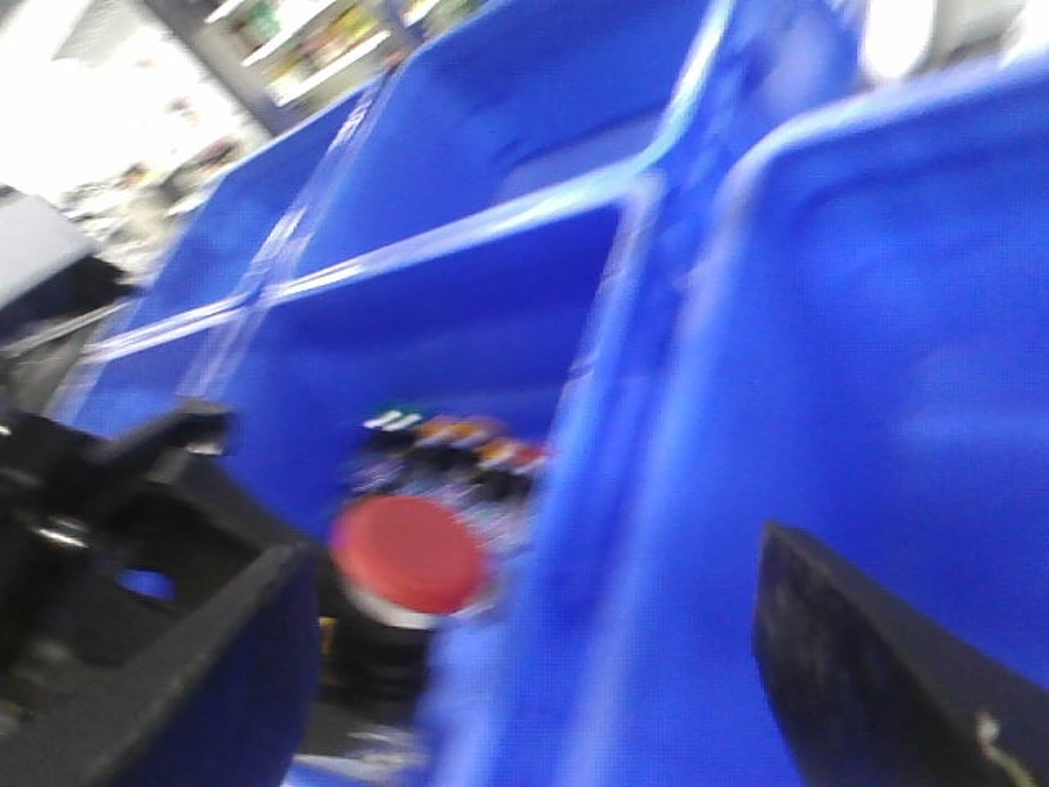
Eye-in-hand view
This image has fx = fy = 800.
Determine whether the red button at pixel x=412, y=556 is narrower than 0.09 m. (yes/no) Yes.
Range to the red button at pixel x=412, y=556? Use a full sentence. Relative to the camera, the red button at pixel x=412, y=556 sits at a depth of 18.3 cm.
